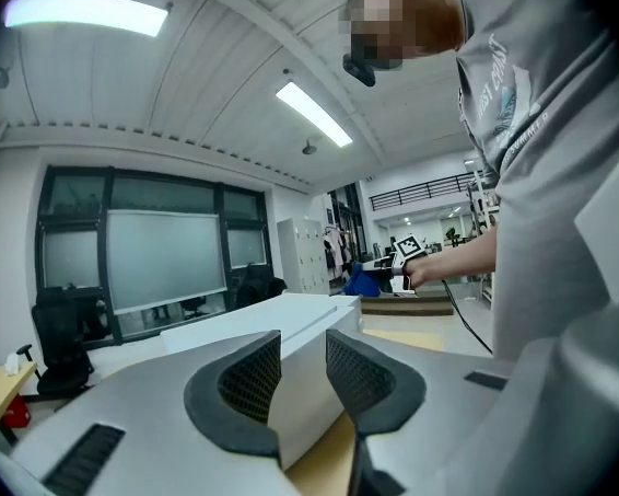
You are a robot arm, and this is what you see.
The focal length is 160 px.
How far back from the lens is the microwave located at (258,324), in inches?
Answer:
13.5 inches
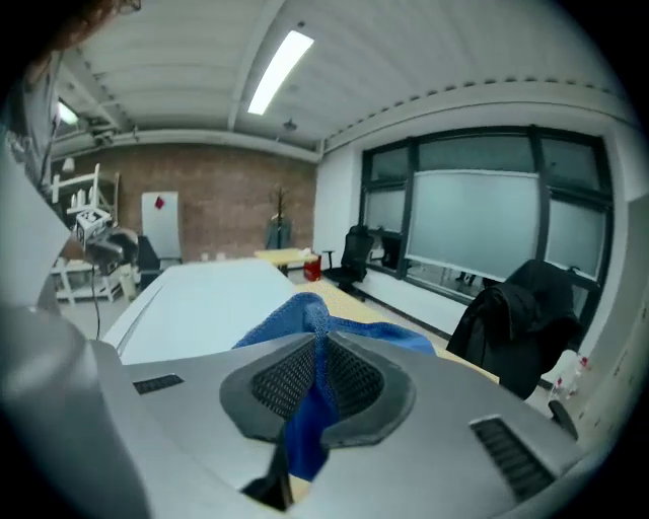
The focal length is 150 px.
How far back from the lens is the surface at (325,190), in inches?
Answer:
127.4 inches
